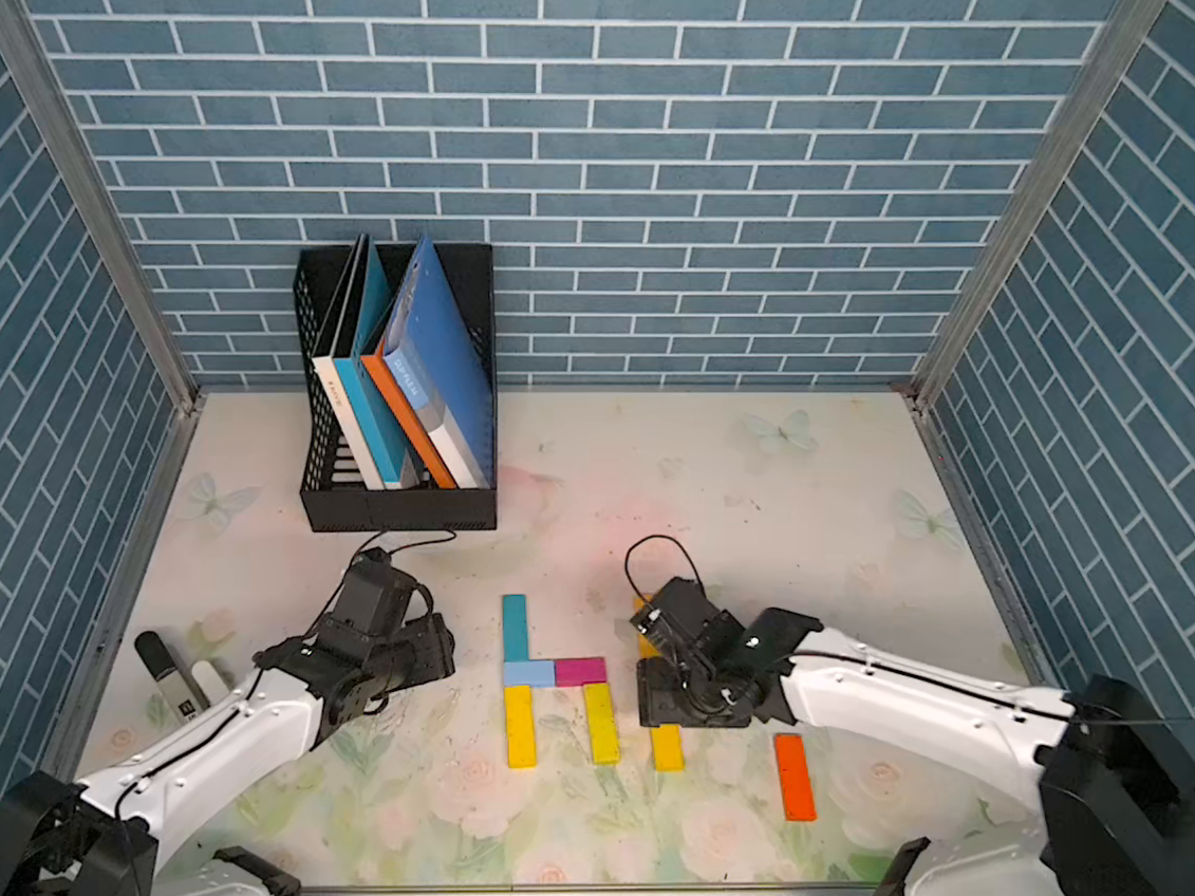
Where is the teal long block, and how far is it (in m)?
(516, 621), 0.981 m
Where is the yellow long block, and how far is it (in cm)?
(520, 713), 89.8 cm
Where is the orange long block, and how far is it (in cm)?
(799, 805), 83.8 cm
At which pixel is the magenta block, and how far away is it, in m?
(566, 672), 0.919 m
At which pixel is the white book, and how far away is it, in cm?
(349, 418), 91.1 cm
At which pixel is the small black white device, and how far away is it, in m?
(149, 649), 0.894 m
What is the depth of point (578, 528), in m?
1.070
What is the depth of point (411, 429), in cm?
93.0
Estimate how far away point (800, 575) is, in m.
1.034
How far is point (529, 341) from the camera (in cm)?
121.3
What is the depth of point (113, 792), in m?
0.455
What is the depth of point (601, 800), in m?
0.847
